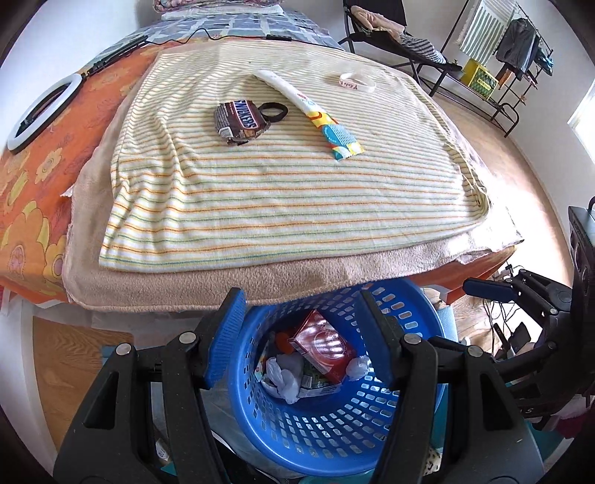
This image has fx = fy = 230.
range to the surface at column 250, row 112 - 22 cm
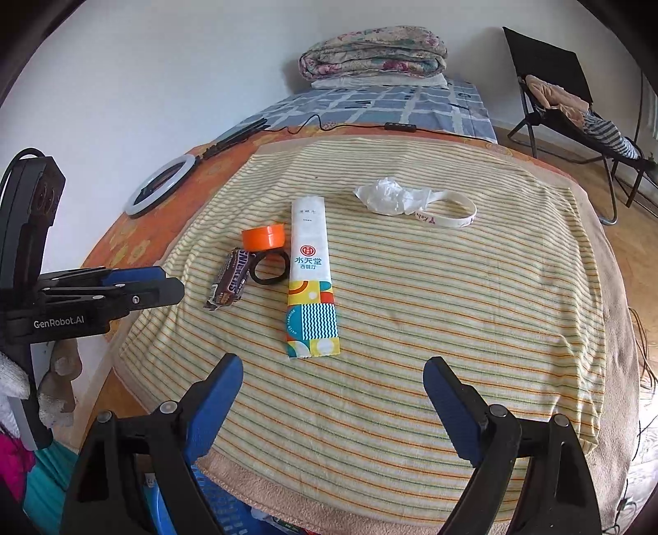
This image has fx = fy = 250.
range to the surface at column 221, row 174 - 48 cm
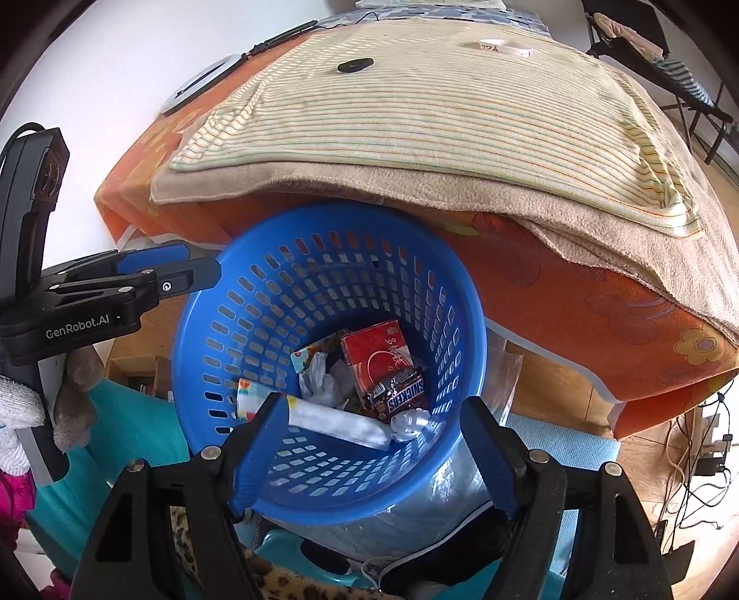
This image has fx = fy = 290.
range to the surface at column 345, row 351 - 35 cm
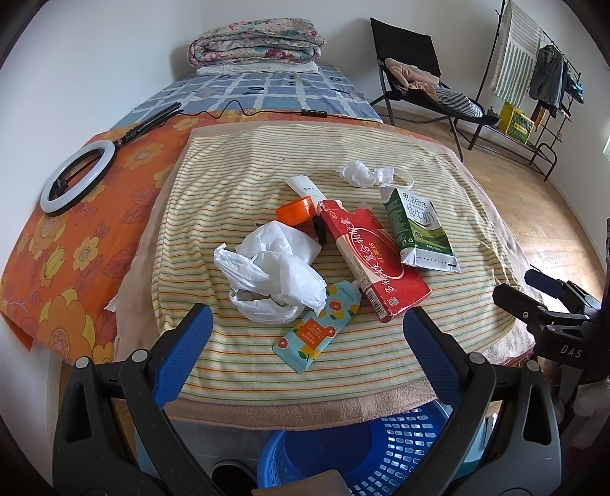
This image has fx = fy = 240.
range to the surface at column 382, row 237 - 26 cm
